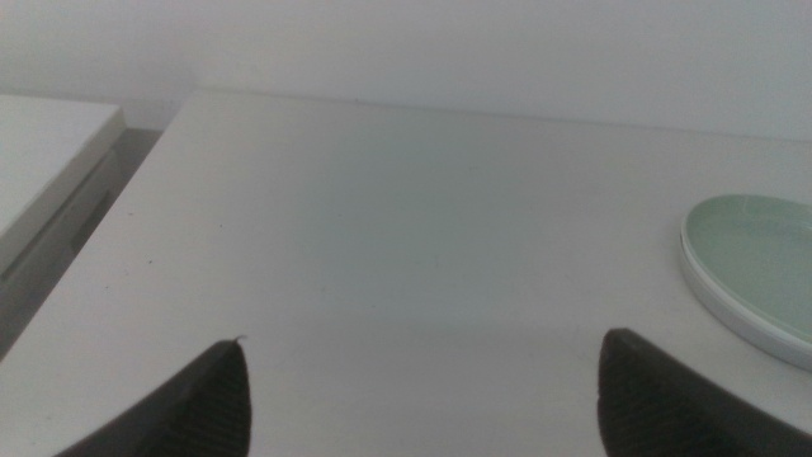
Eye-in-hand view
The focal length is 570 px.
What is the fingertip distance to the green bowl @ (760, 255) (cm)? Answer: roughly 43.4 cm
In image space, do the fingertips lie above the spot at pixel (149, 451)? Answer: yes
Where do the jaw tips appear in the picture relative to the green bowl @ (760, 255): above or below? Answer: below
